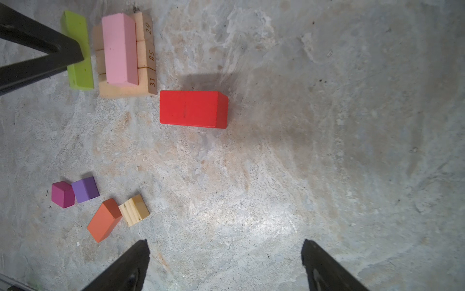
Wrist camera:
<question>Suppose the camera faces due south. Is the red block seen at <191, 108> on the west or east side of the pink block seen at <118, 24>?
Options: east | west</question>
<answer>west</answer>
<question>Moving the pink block seen at <118, 24> which way, left or right, would make it less off-centre in the picture?
Options: left | right</question>
<answer>right</answer>
<question>Subtracting the camera distance of the purple cube seen at <84, 187> from that of the red block seen at <191, 108>, is the result positive or negative?
Options: positive | negative</question>
<answer>negative</answer>
<question>Scanning this photo from top to bottom, which of the purple cube seen at <84, 187> or the red block seen at <191, 108> do you reach last?
Options: the red block | the purple cube</question>
<answer>the purple cube</answer>
<question>Splitting the image down the middle and listing items per half, on which half's list, right or left, does the purple cube seen at <84, 187> appear?
Options: right | left</question>
<answer>left</answer>
<question>After rotating the image 180 degrees, is the purple cube seen at <84, 187> on the right or left of the red block seen at <191, 108>?
Options: right | left</question>
<answer>right</answer>
